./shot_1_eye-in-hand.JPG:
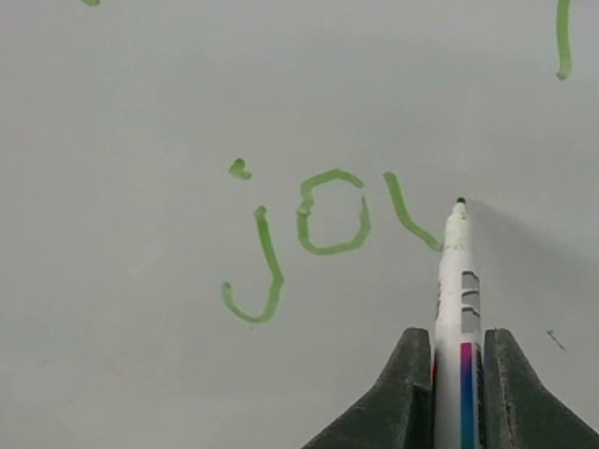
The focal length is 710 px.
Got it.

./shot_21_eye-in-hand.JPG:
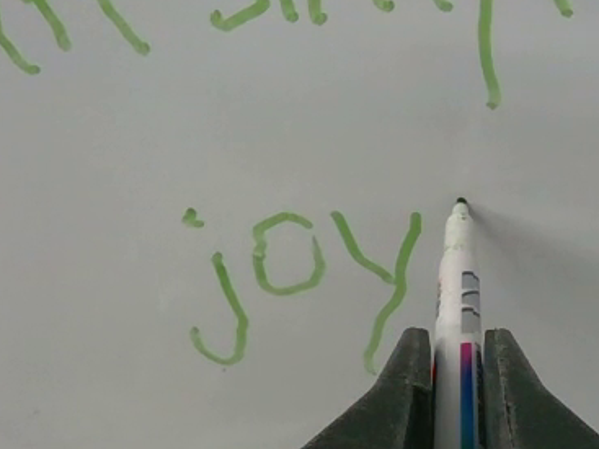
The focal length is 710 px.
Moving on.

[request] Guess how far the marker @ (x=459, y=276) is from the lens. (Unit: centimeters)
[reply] 16.0 centimetres.
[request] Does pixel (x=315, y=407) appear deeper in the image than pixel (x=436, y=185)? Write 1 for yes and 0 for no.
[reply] 1
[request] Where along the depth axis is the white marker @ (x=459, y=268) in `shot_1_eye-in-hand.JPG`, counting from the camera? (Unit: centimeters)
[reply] 16.5 centimetres.
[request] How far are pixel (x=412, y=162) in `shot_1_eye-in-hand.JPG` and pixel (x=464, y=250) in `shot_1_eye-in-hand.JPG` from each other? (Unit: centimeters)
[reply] 4.0 centimetres.
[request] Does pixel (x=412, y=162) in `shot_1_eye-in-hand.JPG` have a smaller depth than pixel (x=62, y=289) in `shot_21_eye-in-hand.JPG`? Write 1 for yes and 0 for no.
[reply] 1
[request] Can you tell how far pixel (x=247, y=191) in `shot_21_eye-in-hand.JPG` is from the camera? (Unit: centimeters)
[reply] 21.7 centimetres.
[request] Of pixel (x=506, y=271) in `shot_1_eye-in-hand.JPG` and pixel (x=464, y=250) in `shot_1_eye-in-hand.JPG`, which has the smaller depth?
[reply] Pixel (x=464, y=250) in `shot_1_eye-in-hand.JPG`.
